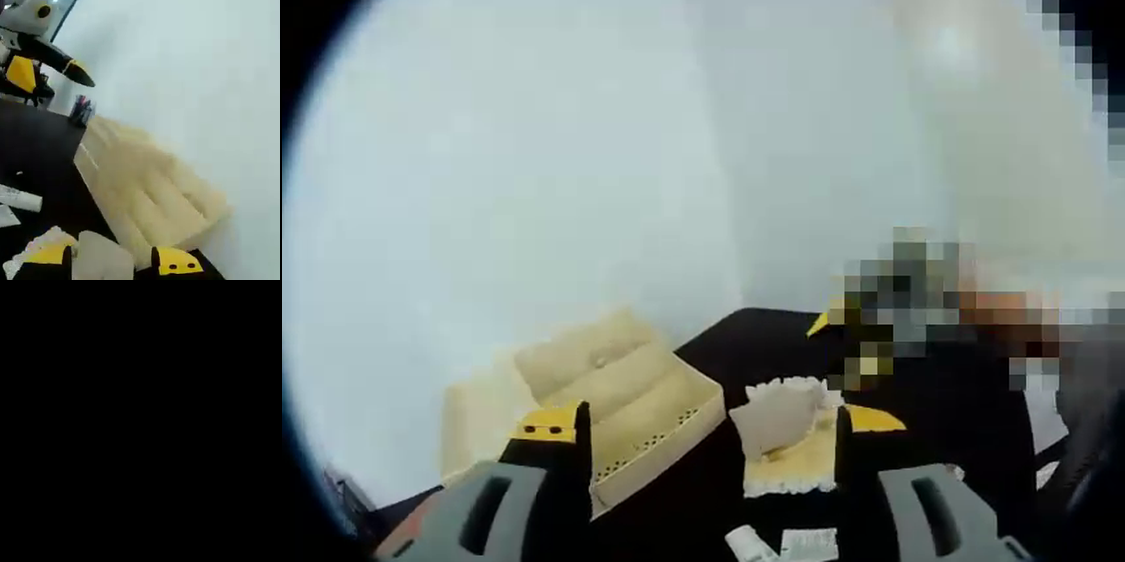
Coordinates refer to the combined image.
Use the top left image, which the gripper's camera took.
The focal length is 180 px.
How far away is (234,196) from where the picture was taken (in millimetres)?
376

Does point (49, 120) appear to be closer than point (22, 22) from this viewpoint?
No

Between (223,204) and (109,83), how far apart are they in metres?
0.708

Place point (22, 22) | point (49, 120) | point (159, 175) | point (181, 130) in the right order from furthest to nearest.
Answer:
1. point (49, 120)
2. point (181, 130)
3. point (159, 175)
4. point (22, 22)

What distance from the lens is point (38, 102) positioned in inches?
53.50

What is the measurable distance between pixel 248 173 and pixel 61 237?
1.316ft

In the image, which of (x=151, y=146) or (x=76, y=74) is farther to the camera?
(x=151, y=146)

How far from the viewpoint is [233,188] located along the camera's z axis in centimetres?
38.3

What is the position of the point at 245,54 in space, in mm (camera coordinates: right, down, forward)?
(306, -250, 422)

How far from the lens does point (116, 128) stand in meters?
0.443

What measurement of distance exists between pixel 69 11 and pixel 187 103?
2468 millimetres

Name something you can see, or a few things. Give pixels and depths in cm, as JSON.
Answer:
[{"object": "beige pouch", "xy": [98, 269], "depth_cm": 15.2}, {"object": "pen cup", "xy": [81, 111], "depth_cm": 80.1}]

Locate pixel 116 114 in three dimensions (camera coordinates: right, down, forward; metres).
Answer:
(-0.096, -0.106, 0.747)

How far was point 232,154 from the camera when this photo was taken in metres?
0.406

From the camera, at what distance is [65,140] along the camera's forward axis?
0.584m

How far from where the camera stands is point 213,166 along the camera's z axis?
1.425 feet

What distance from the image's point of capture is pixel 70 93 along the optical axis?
1143mm

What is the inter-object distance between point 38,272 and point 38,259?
0.038 feet
